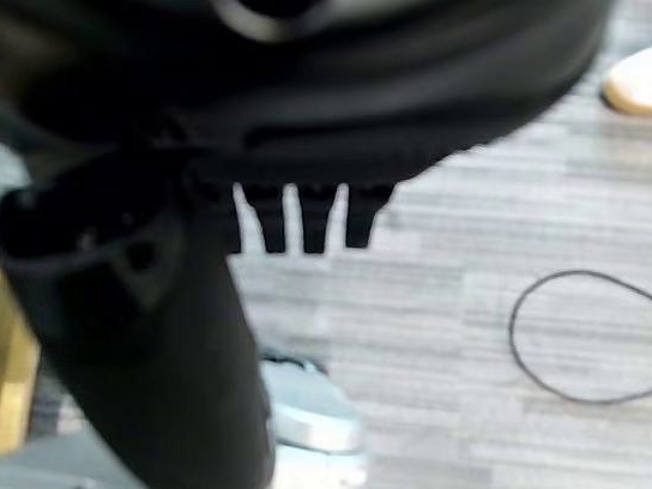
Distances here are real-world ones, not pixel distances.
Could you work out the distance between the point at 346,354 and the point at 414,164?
Somewhere around 501mm.
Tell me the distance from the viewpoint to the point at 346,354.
531mm from the camera.
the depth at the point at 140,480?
I'd estimate 90mm.
